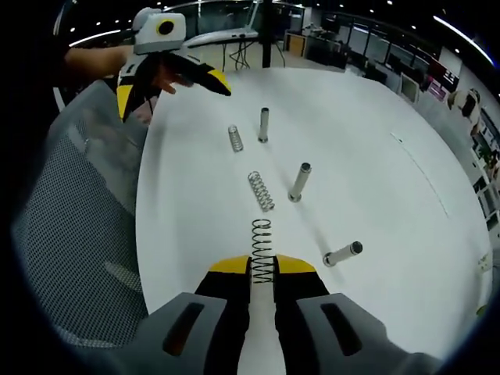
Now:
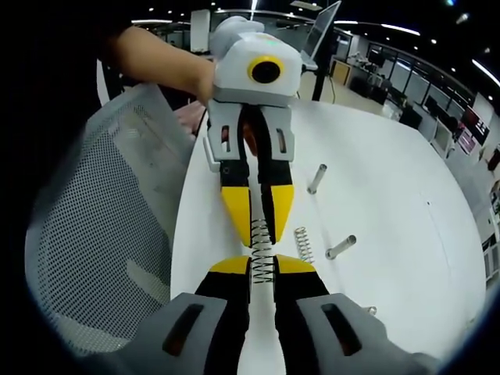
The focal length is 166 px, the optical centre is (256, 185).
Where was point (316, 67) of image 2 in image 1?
[255, 34]
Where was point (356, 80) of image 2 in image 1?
[313, 50]
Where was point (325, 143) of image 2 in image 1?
[275, 99]
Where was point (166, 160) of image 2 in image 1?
[122, 147]
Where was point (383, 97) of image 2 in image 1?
[344, 61]
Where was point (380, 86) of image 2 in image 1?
[338, 51]
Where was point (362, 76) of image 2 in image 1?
[318, 44]
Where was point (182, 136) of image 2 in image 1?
[135, 123]
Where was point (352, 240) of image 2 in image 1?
[307, 166]
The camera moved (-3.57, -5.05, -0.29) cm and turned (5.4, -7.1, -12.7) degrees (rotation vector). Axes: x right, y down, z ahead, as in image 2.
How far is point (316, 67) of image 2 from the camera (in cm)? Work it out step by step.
Same point in image 1: (255, 34)
Lens distortion: too large to triangulate
Estimated depth: about 36.9 cm
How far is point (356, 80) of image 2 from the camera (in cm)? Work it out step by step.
Same point in image 1: (313, 50)
Lens distortion: too large to triangulate
Estimated depth: about 362.8 cm
